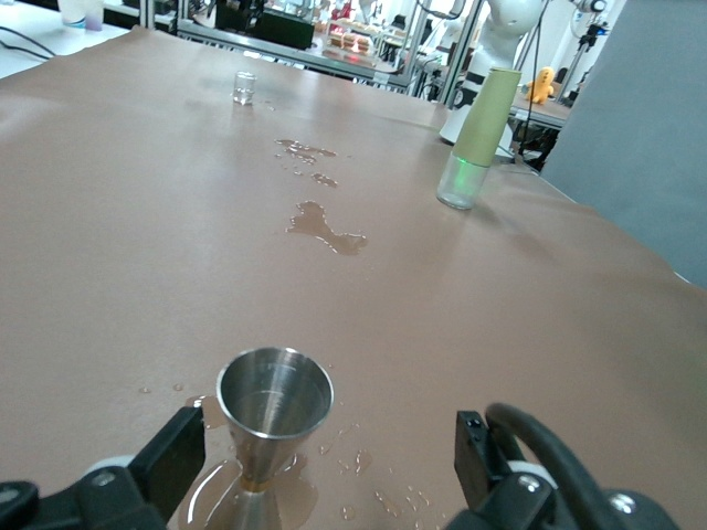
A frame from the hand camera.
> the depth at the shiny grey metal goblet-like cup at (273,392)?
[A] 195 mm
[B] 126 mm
A
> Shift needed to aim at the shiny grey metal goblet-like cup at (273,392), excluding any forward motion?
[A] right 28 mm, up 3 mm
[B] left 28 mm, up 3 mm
B
